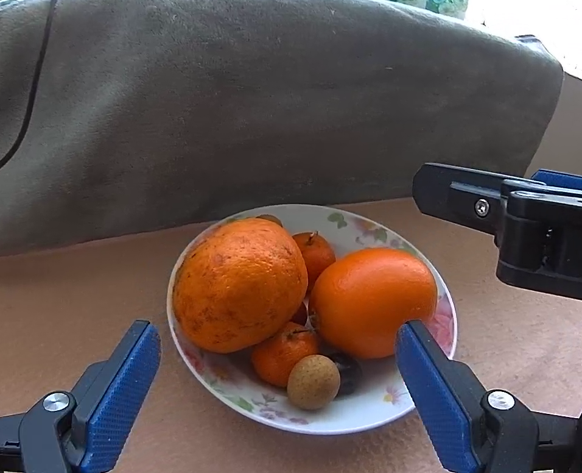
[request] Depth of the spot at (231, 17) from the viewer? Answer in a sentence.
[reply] The estimated depth of the spot at (231, 17) from the camera is 19.3 cm.
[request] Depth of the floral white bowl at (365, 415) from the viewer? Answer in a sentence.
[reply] The estimated depth of the floral white bowl at (365, 415) from the camera is 16.8 cm.
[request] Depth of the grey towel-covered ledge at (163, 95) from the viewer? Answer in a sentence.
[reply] The estimated depth of the grey towel-covered ledge at (163, 95) from the camera is 19.8 cm.
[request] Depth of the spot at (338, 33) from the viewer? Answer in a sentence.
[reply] The estimated depth of the spot at (338, 33) from the camera is 22.2 cm.
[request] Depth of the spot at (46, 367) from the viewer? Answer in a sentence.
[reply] The estimated depth of the spot at (46, 367) from the camera is 18.0 cm.
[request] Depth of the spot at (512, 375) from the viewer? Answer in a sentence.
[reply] The estimated depth of the spot at (512, 375) from the camera is 21.7 cm.
